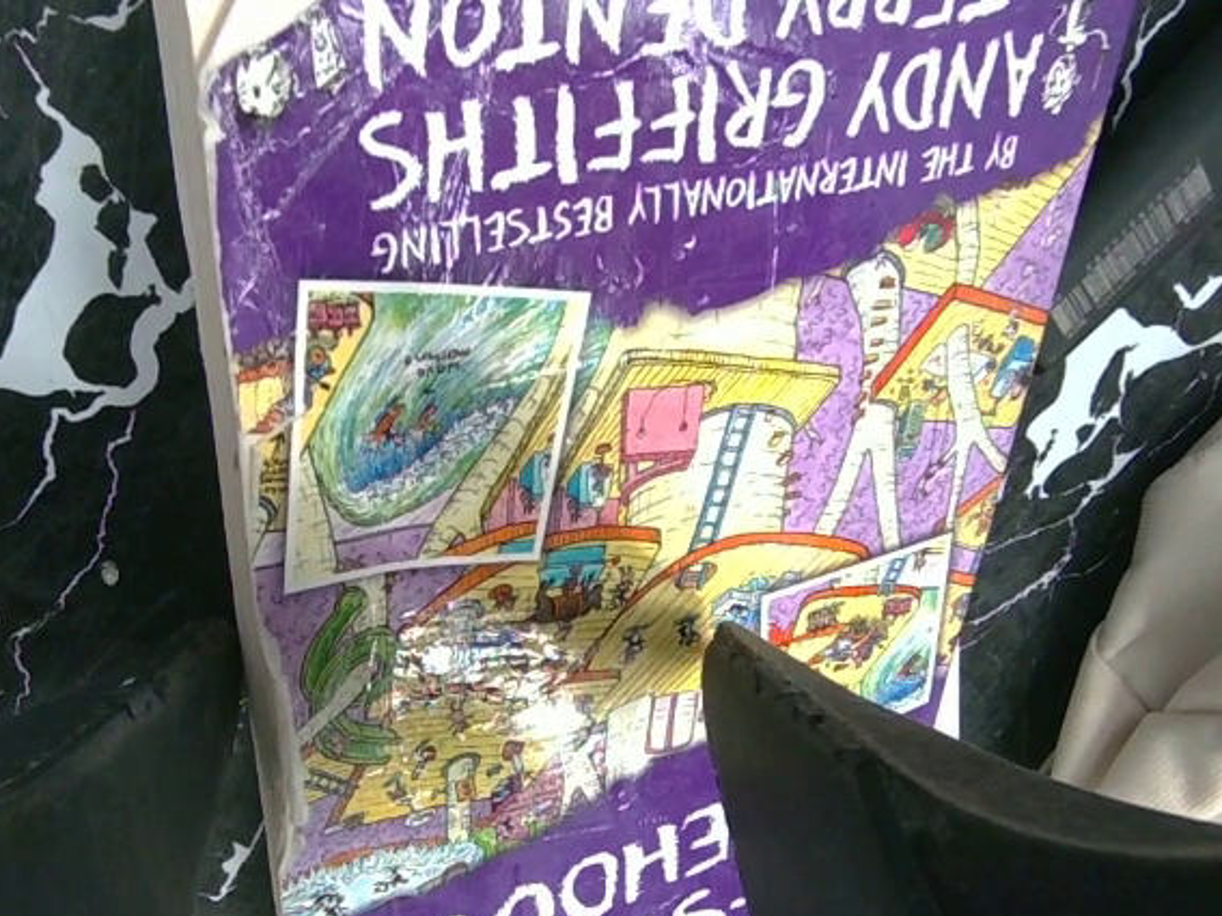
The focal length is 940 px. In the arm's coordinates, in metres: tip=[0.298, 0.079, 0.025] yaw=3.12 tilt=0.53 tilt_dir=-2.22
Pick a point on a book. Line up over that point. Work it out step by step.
Book: pixel (628, 246)
Spot straight below the gripper: (466, 636)
Error right in the picture: about 0.018 m
Error up in the picture: about 0.061 m
Picture right, in the arm's axes = (cos(yaw), sin(yaw)) = (cos(3.12), sin(3.12)) = (-1.000, 0.022)
Picture up, in the arm's axes = (-sin(yaw), cos(yaw)) = (-0.022, -1.000)
Move = error right * picture right + error up * picture up = 0.018 * (-1.000, 0.022) + 0.061 * (-0.022, -1.000) = (-0.019, -0.061) m
New position = tip + move = (0.298, 0.079) + (-0.019, -0.061) = (0.279, 0.018) m
Length of the move = sqrt((-0.019)^2 + (-0.061)^2) = 0.064 m
Lined up to begin with (within 0.02 m)? 0.064 >= 0.02, so no
